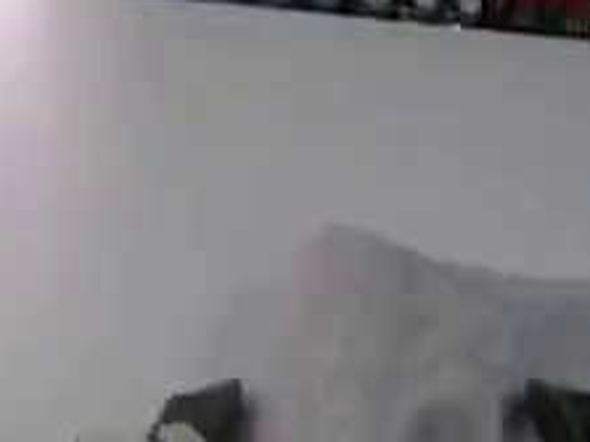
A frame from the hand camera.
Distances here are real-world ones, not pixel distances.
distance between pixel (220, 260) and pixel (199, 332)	3.7 cm.
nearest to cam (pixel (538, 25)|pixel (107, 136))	Pixel (107, 136).
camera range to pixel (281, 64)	44.2 cm.
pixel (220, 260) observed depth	29.2 cm.
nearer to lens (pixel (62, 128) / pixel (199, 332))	Pixel (199, 332).
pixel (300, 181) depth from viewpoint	34.2 cm.
